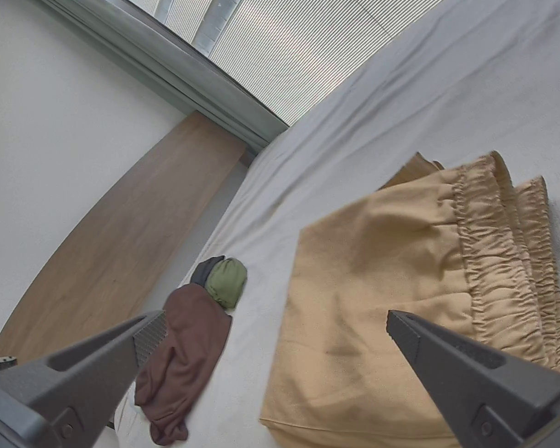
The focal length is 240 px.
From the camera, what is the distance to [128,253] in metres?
0.842

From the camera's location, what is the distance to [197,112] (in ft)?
4.129

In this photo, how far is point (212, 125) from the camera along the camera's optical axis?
1285mm

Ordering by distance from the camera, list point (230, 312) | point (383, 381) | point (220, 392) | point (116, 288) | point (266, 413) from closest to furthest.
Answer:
1. point (383, 381)
2. point (266, 413)
3. point (220, 392)
4. point (230, 312)
5. point (116, 288)

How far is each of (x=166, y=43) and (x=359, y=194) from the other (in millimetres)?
1301

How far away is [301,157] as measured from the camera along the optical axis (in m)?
0.654

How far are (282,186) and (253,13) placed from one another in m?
0.925

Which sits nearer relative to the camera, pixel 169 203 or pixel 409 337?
pixel 409 337

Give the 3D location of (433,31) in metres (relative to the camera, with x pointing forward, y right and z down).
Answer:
(0.425, 0.405, -0.482)

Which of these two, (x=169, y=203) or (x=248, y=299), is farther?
(x=169, y=203)

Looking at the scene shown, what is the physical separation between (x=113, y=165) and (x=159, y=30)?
0.824 meters

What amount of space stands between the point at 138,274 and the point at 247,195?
53.3 centimetres

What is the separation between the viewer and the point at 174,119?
1.235m

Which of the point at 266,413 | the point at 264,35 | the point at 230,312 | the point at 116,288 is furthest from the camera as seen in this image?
the point at 264,35

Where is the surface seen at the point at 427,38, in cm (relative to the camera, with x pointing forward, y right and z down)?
(43.1, 38.3, -45.7)

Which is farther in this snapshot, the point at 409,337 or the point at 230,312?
the point at 230,312

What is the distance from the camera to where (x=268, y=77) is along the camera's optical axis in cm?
109.4

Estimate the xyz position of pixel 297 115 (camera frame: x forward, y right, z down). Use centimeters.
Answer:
(121.0, 9.9, -59.1)

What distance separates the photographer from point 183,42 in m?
1.051

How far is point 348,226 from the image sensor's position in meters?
0.241

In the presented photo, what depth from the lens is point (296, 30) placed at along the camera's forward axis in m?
0.871

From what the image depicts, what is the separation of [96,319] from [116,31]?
145.0 cm

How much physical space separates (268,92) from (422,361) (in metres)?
1.334
